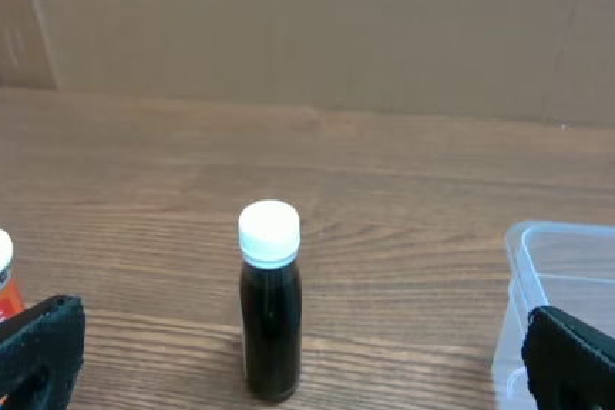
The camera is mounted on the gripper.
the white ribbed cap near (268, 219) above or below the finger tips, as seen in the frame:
above
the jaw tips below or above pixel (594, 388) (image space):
above
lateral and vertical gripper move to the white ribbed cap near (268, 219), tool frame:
left by 0.6 in; down by 2.0 in
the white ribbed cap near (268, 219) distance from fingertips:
5.0 in
